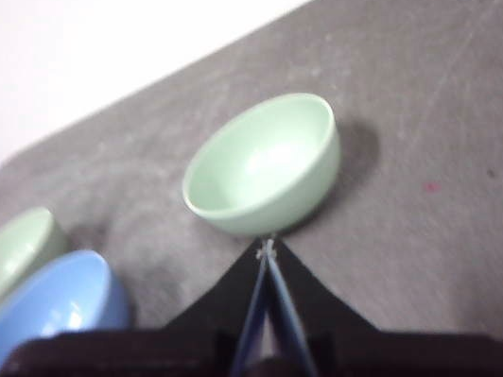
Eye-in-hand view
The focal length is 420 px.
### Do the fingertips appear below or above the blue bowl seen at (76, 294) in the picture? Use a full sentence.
In the picture, the fingertips are above the blue bowl seen at (76, 294).

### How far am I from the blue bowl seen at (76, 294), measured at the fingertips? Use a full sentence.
Distance from the claw tips to the blue bowl seen at (76, 294) is estimated at 31 centimeters.

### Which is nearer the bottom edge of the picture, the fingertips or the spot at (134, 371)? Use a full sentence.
The spot at (134, 371) is closer to the bottom edge than the fingertips.

